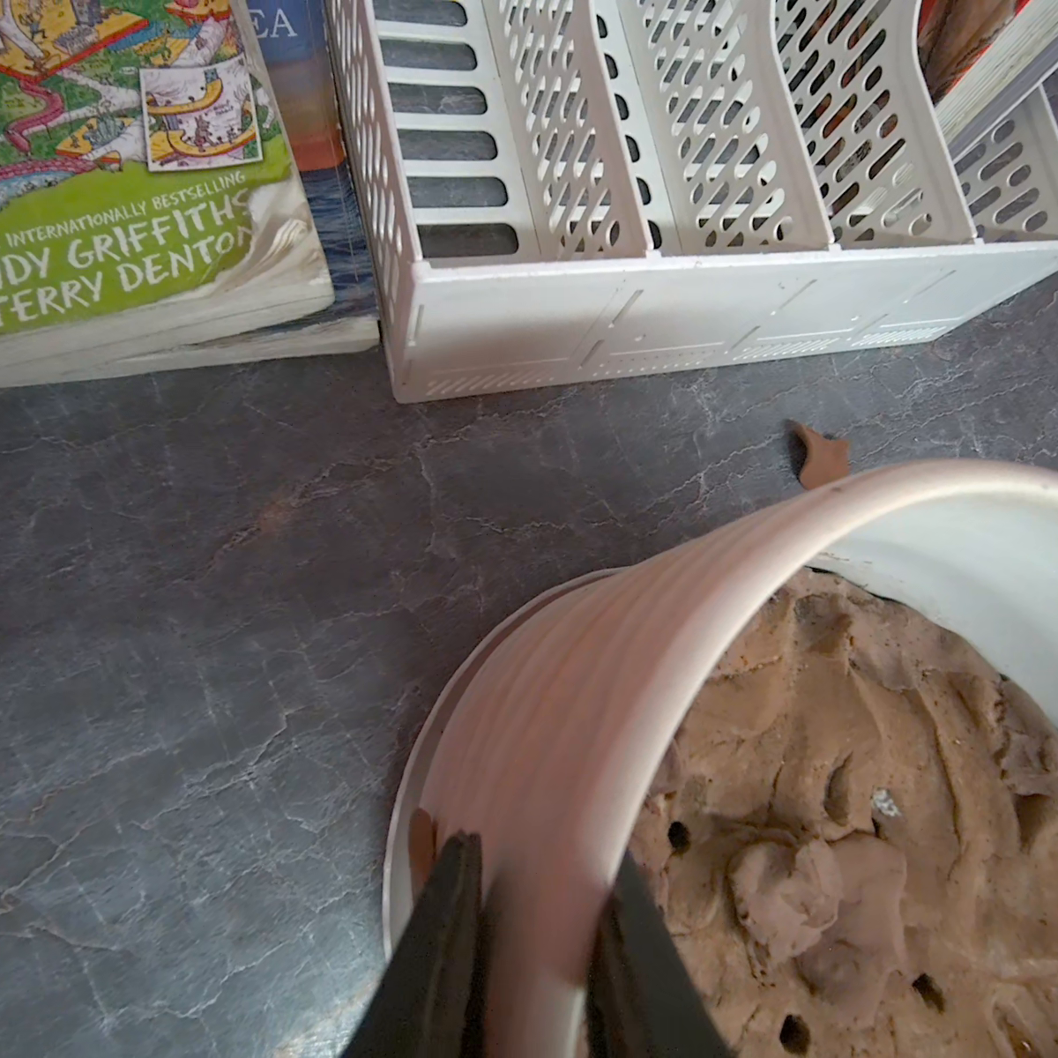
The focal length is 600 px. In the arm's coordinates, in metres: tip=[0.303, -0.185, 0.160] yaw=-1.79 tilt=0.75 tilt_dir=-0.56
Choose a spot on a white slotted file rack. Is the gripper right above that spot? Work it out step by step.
White slotted file rack: at (701, 310)
Spot straight below the gripper: (534, 862)
Error right in the image ≈ 0.099 m
Error up in the image ≈ 0.162 m
Image right, in the arm's axes = (cos(yaw), sin(yaw)) = (cos(-1.79), sin(-1.79)) = (-0.217, -0.976)
Image up, in the arm's axes = (-sin(yaw), cos(yaw)) = (0.976, -0.217)
Move = error right × image right + error up × image up = 0.099 × (-0.217, -0.976) + 0.162 × (0.976, -0.217) = (0.137, -0.132) m
New position = tip + move = (0.303, -0.185) + (0.137, -0.132) = (0.440, -0.317) m
Distance to move = √(0.137² + (-0.132)²) = 0.190 m
Lined up (within 0.02 m)? 0.190 ≥ 0.02, so no
